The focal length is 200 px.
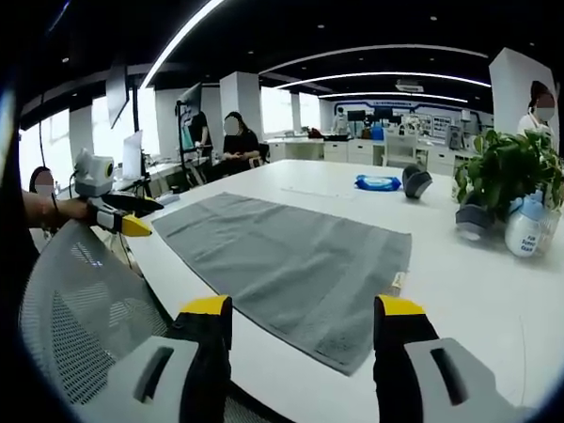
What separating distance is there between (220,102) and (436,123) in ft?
21.286

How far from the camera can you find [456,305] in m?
0.184

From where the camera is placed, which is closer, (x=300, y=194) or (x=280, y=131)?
(x=300, y=194)

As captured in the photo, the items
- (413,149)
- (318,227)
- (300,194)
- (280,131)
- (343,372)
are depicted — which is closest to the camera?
(343,372)

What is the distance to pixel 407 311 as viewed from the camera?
73 millimetres

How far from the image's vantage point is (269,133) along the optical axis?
551.0cm

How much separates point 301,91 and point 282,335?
6.935 m

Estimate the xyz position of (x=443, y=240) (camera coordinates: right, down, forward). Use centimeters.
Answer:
(36.0, 6.7, 33.6)

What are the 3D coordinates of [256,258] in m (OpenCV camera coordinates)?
(-0.050, 0.089, 0.374)

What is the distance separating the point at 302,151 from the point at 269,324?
3.693m

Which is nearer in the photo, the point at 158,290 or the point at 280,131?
the point at 158,290

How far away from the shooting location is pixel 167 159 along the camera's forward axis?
330.7 centimetres

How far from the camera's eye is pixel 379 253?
13.48 inches

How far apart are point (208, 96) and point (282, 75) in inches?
85.30

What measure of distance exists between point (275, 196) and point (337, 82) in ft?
21.028

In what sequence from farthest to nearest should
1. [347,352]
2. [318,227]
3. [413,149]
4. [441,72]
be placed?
[441,72] > [413,149] > [318,227] > [347,352]

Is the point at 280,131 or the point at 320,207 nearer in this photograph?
the point at 320,207

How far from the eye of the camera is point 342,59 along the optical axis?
11.828 ft

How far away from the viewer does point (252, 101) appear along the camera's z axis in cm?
428.1

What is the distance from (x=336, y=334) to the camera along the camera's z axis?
20.6cm

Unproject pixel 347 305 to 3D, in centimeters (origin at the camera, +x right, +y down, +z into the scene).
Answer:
(9.0, 13.2, 24.7)

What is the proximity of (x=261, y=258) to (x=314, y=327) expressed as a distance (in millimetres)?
182

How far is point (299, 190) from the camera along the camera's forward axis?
2.409 ft
